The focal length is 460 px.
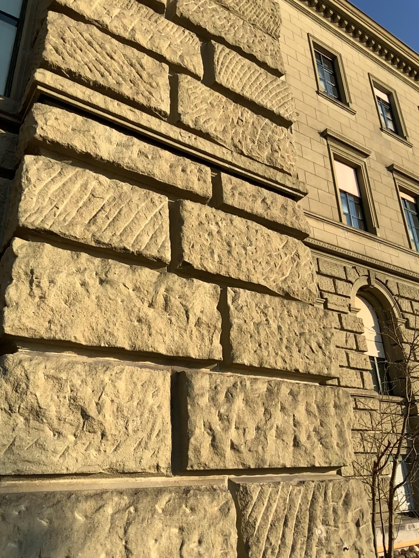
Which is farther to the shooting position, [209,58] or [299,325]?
[209,58]

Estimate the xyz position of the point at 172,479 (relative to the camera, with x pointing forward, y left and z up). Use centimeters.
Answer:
(201, 16, -89)

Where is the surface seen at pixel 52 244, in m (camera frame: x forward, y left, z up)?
(2.19, 0.74, 0.14)

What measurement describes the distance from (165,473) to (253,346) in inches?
31.5

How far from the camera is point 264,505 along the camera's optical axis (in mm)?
2197

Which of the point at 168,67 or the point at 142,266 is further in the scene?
the point at 168,67

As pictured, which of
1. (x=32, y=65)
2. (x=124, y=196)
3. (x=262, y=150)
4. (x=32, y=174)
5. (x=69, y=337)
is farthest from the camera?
(x=262, y=150)

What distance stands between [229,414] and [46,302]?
1.01 meters

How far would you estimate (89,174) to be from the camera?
2.41m

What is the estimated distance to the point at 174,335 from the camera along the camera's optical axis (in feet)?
7.52

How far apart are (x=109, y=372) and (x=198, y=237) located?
38.2 inches

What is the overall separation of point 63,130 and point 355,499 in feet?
8.15

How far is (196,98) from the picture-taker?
3.13 meters

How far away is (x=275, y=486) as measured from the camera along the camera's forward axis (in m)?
2.27

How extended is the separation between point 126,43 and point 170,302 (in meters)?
1.72

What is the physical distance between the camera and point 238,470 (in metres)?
2.20

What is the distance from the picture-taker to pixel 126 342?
83.7 inches

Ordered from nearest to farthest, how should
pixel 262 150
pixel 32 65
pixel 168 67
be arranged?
pixel 32 65 → pixel 168 67 → pixel 262 150

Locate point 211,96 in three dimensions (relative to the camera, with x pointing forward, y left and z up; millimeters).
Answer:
(3258, -22, 1245)

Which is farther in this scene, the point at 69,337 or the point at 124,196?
the point at 124,196

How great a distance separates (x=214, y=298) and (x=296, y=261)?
2.72 feet

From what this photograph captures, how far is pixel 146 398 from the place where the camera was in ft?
6.84

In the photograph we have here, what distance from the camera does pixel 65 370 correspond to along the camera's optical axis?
1.89m
